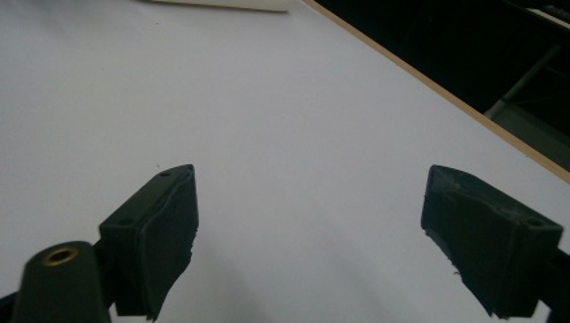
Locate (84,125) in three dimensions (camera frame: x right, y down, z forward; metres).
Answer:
(-0.123, -0.022, 0.178)

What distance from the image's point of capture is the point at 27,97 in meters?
0.180

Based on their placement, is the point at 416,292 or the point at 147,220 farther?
the point at 416,292

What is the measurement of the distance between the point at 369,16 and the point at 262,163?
4.798 feet

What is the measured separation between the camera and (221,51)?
296 mm

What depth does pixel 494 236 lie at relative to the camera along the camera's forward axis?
69 millimetres

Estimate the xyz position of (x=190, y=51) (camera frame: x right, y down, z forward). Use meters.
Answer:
(-0.090, -0.104, 0.278)

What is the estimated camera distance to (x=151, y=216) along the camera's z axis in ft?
0.222

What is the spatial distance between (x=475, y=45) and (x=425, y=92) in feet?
4.321

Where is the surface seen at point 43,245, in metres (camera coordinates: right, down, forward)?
(-0.104, 0.037, 0.126)

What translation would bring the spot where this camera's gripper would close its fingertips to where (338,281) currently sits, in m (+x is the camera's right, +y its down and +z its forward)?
(0.020, 0.058, 0.043)

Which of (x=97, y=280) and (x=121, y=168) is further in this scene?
(x=121, y=168)

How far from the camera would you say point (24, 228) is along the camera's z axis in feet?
0.421

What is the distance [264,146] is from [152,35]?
16.8 centimetres

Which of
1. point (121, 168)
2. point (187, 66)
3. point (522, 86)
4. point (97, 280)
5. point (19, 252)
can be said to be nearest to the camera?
point (97, 280)

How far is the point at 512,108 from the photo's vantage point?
139.8 centimetres

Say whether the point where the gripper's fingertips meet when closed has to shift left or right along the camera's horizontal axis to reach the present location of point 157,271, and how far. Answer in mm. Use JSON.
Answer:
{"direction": "left", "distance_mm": 40}

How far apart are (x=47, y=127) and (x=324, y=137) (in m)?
0.187

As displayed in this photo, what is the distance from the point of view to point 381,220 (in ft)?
0.648

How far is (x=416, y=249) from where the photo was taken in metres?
0.189

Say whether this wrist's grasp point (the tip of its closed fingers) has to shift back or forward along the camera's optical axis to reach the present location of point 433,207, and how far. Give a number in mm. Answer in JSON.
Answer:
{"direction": "back", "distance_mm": 22}

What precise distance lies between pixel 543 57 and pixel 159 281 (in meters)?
1.685

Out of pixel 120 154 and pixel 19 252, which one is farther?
pixel 120 154

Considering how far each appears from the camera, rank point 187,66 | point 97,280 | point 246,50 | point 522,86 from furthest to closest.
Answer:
point 522,86 > point 246,50 > point 187,66 > point 97,280

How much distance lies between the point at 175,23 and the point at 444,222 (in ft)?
1.057

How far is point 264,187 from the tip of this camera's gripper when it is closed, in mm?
78

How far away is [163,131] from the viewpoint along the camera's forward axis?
195mm
